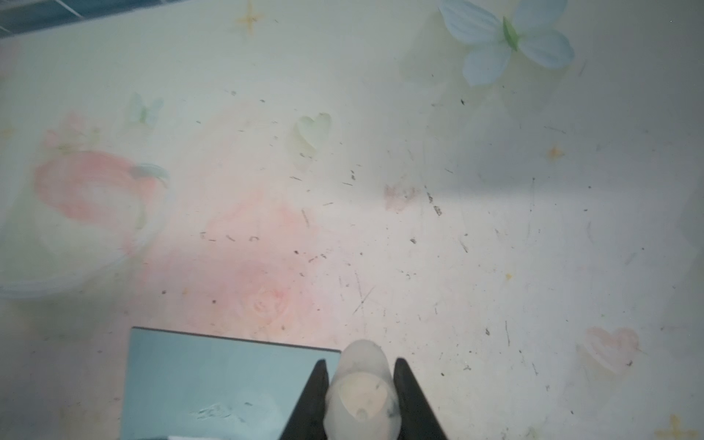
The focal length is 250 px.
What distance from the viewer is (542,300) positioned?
0.199m

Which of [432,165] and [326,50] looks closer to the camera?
[432,165]

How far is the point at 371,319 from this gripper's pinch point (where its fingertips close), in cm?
12.7

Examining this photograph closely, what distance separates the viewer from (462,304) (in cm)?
20.8

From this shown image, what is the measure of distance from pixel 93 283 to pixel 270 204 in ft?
0.704

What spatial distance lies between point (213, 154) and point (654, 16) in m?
0.401

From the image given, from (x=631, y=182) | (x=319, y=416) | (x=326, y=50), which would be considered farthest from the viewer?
(x=326, y=50)

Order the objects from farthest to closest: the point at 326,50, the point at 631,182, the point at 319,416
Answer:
the point at 326,50 → the point at 631,182 → the point at 319,416

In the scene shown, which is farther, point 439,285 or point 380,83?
point 380,83

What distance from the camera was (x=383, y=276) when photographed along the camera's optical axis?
8.62 inches

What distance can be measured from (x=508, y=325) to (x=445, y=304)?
0.164ft

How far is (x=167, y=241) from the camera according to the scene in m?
0.255

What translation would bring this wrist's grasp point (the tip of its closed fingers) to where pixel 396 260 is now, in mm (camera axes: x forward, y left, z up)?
(124, -35, 26)

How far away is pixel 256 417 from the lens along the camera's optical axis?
0.226 m

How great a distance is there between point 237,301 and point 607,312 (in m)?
0.312

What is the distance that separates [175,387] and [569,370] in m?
0.349

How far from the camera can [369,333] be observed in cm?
21.8

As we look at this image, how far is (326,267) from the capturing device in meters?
0.228

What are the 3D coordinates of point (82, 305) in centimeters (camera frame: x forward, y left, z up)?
(26.5, 29.6, -7.5)

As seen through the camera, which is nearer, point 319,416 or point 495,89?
point 319,416

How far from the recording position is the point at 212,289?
24.3 cm

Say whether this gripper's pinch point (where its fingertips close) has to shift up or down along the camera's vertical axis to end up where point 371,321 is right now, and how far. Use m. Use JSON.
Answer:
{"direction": "down", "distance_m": 0.024}

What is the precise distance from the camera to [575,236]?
199 mm

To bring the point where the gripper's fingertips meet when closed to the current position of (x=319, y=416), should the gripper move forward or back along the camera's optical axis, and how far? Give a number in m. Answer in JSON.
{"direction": "back", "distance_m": 0.025}

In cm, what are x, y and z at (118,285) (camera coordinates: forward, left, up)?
(26.0, 25.2, -5.3)

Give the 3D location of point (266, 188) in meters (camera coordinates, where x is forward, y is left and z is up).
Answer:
(0.242, 0.090, 0.038)

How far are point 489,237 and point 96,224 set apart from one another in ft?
1.314
